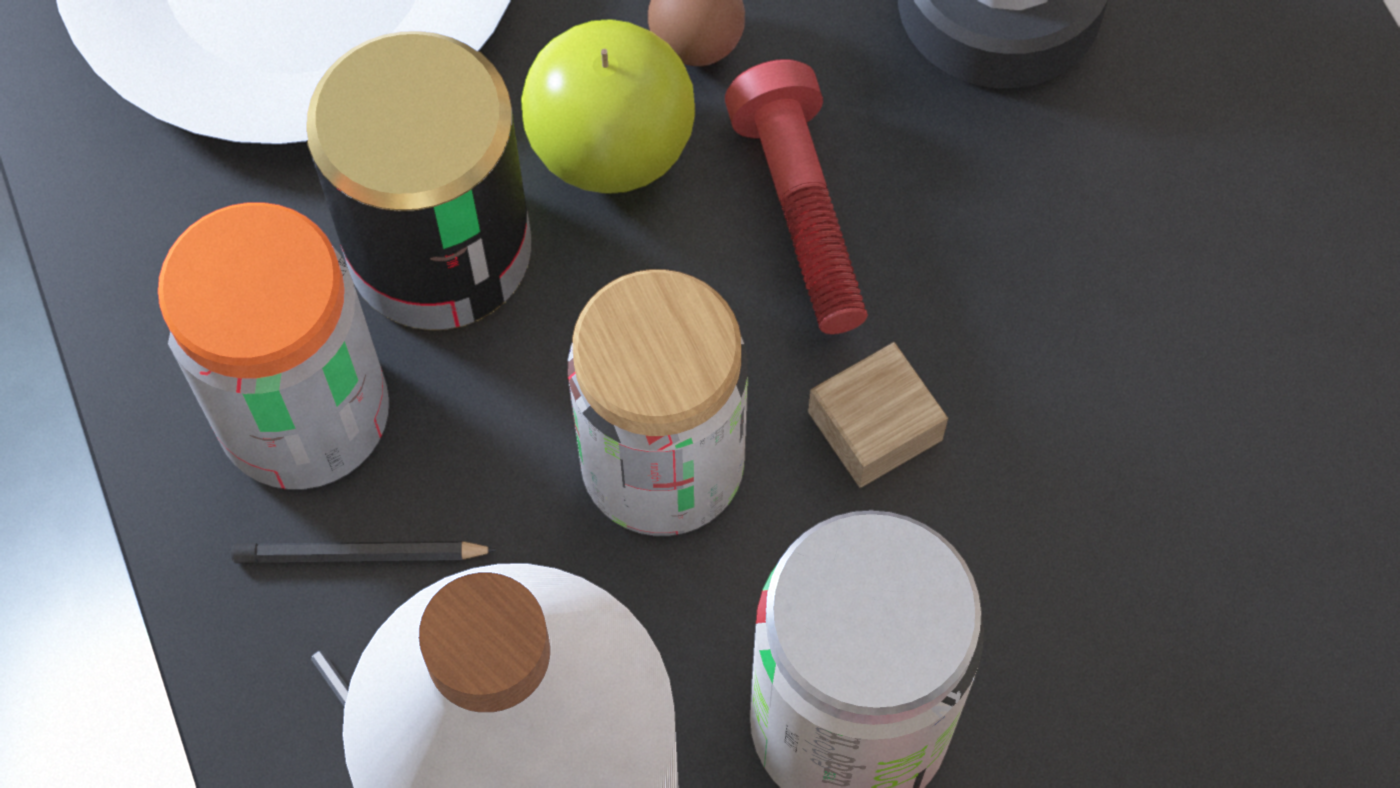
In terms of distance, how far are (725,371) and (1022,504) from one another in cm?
16.1

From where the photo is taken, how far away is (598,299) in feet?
2.594

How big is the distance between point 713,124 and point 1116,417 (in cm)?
20.5

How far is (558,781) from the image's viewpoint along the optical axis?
0.573 m

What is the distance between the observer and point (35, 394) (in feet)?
6.303

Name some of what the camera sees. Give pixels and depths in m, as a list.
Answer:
- pencil (355, 551): 0.867 m
- can (422, 177): 0.813 m

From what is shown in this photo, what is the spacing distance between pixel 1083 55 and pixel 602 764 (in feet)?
1.567

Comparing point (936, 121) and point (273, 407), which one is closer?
point (273, 407)

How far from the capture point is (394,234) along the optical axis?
832mm

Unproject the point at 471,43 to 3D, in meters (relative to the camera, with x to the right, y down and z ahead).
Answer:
(-0.093, -0.143, 0.939)

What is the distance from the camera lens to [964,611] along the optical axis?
72.2 cm

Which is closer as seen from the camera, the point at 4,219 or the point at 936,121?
the point at 936,121

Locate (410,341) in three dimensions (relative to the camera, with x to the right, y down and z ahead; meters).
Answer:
(-0.115, -0.021, 0.909)

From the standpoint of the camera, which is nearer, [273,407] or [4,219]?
[273,407]

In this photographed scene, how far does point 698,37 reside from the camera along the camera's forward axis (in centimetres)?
92.8

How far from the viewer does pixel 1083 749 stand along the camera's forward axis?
0.843 m

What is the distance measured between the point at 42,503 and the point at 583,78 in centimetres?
113.4

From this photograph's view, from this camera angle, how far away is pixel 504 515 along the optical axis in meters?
0.880
